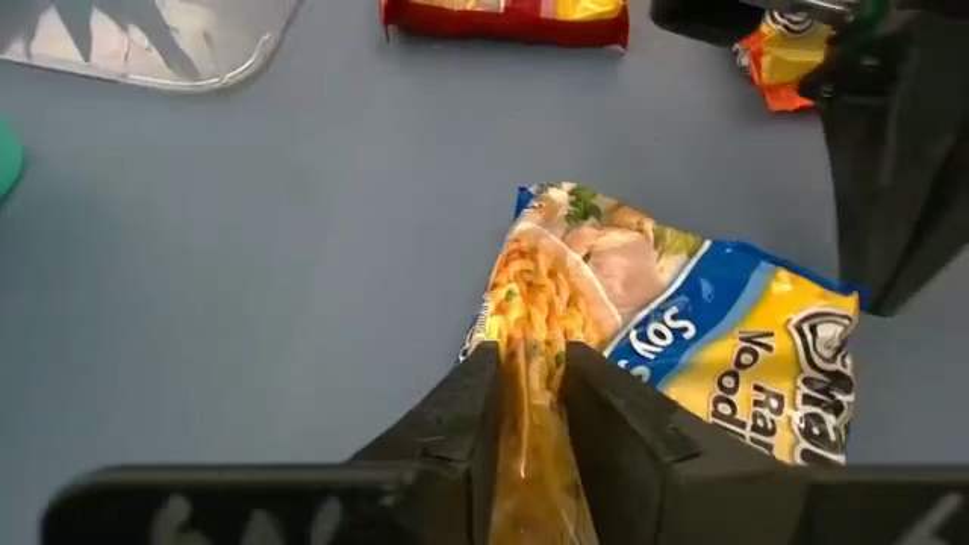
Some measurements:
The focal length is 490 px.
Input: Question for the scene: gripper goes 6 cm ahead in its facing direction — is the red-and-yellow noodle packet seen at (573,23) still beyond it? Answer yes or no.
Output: Yes
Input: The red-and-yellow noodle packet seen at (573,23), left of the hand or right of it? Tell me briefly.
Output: From what I can see, right.
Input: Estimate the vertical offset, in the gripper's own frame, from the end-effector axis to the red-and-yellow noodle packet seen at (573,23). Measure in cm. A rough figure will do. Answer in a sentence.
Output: You need 9 cm up.
